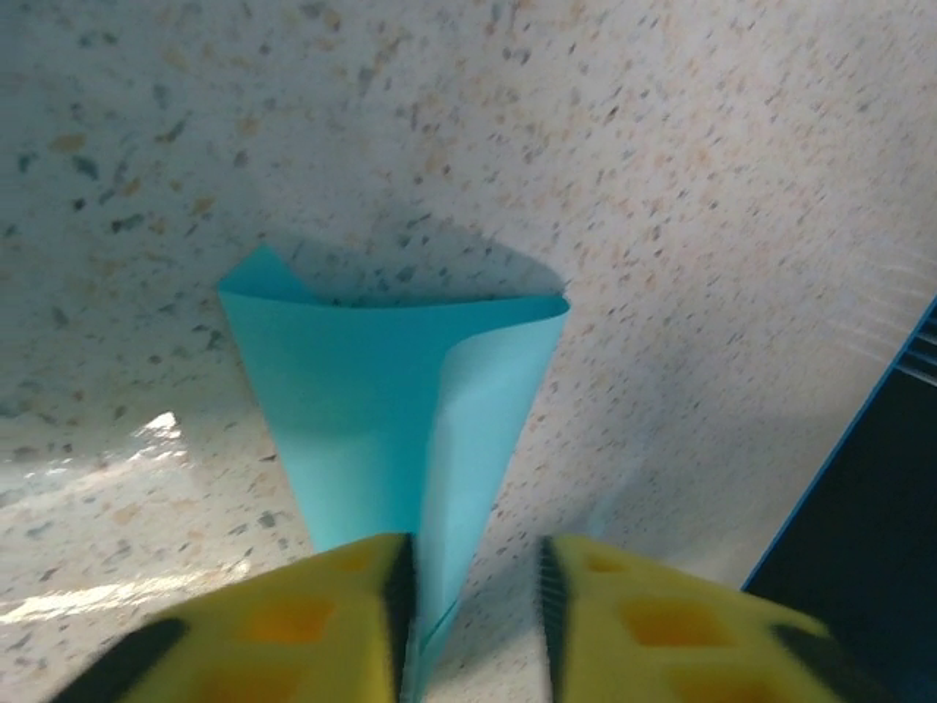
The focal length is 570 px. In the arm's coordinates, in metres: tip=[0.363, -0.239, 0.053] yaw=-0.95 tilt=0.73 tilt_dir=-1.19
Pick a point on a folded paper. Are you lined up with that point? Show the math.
Folded paper: pixel (396, 396)
Where the gripper would land if lowered straight down: (354, 434)
Error right in the picture ≈ 0.010 m
Error up in the picture ≈ 0.004 m
Picture right, in the arm's axes = (cos(yaw), sin(yaw)) = (cos(-0.95), sin(-0.95)) = (0.582, -0.813)
Picture up, in the arm's axes = (-sin(yaw), cos(yaw)) = (0.813, 0.582)
Move = error right × picture right + error up × picture up = 0.010 × (0.582, -0.813) + 0.004 × (0.813, 0.582) = (0.009, -0.006) m
Goal = tip + move = (0.363, -0.239) + (0.009, -0.006) = (0.372, -0.245) m
Distance to move = √(0.009² + (-0.006)²) = 0.011 m
Lined up (within 0.02 m)? 0.011 < 0.02, so yes
